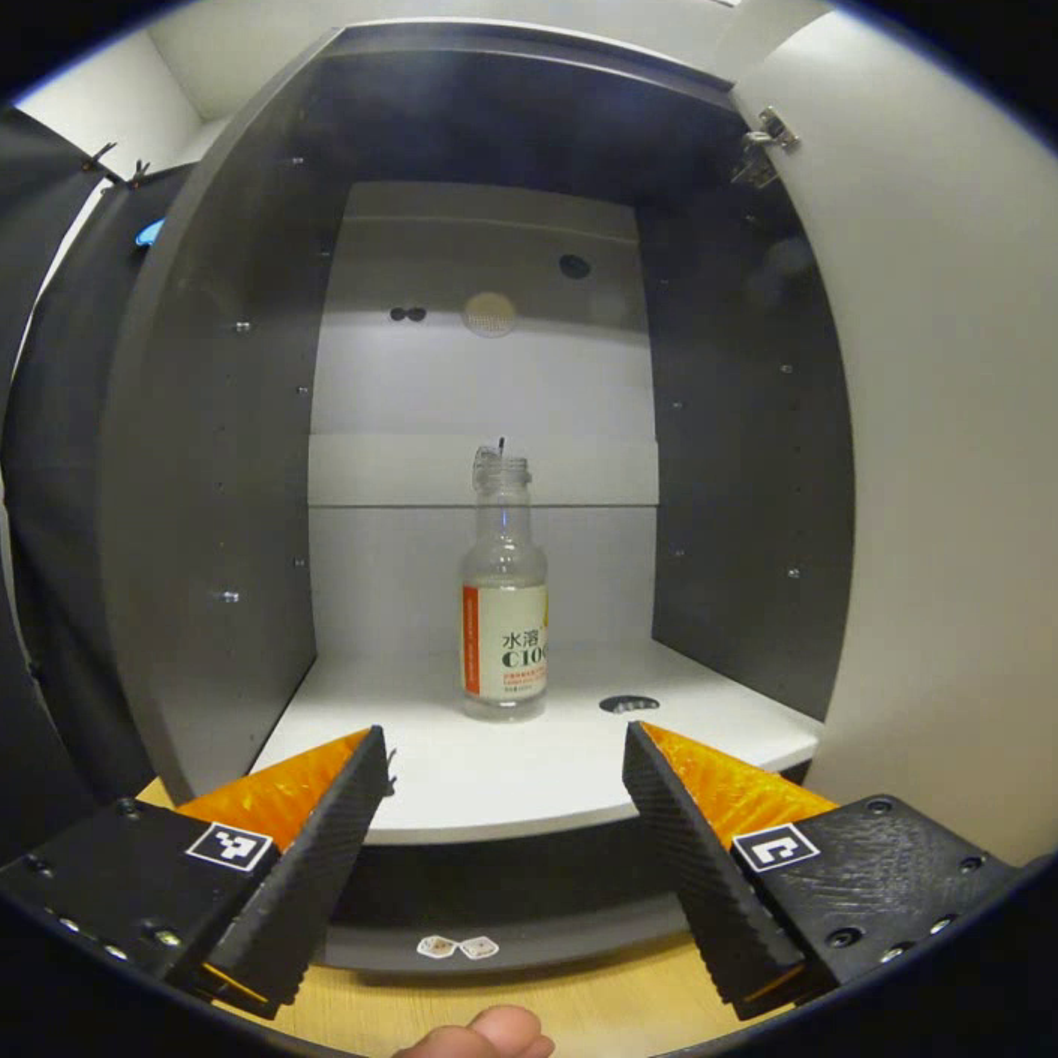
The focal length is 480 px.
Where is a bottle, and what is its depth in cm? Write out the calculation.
Pixel: (501, 568)
Edge pixels: (460, 578), (546, 578)
Apparent span = 546 - 460 = 86 px
Physical span ≈ 5.3 cm
Depth = focal length × physical span / apparent span = 480 × 5.3 / 86 = 29.6 cm
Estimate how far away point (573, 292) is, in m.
0.45
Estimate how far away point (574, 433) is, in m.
0.45
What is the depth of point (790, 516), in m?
0.28
